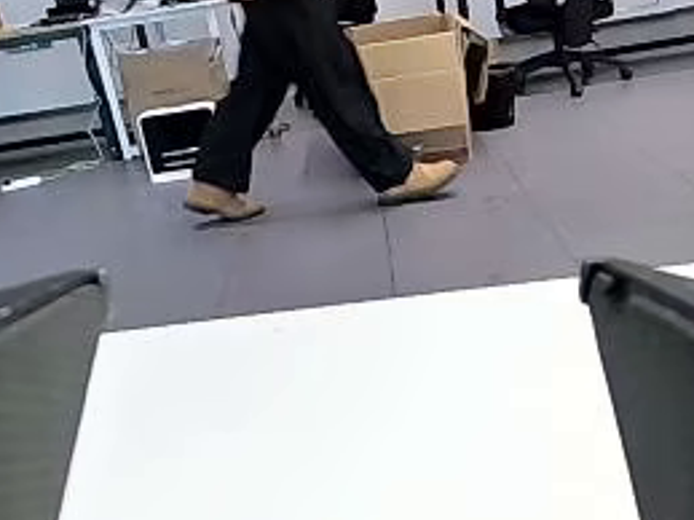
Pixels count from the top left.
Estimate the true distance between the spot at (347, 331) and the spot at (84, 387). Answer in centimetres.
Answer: 30.8
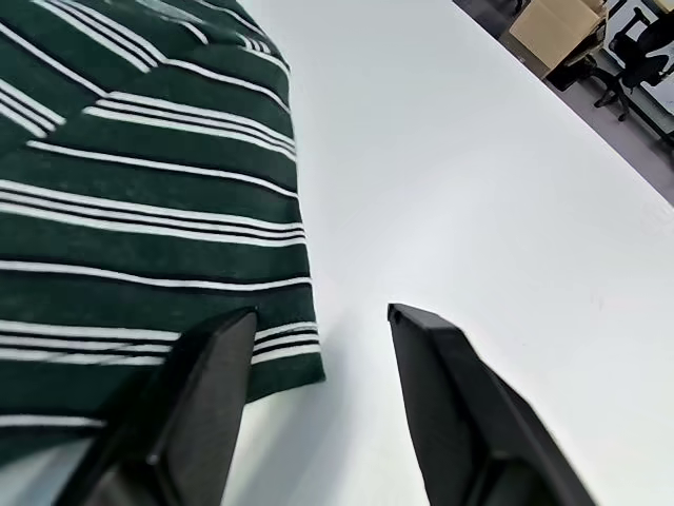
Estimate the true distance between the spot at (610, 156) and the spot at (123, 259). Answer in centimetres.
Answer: 36.4
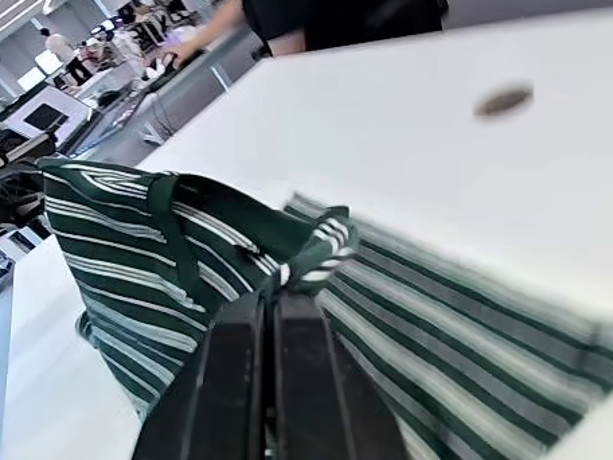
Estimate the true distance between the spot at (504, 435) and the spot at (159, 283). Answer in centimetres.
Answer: 19.4
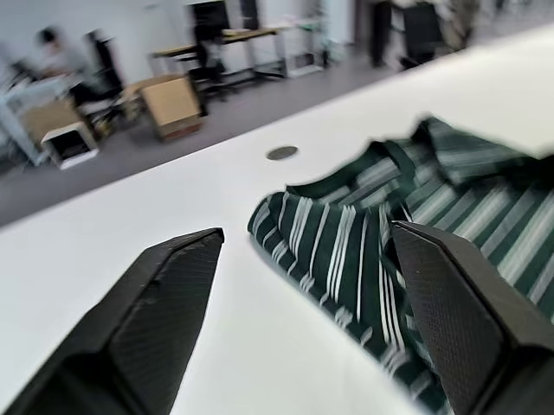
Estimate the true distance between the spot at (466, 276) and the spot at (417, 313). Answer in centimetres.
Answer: 2.5
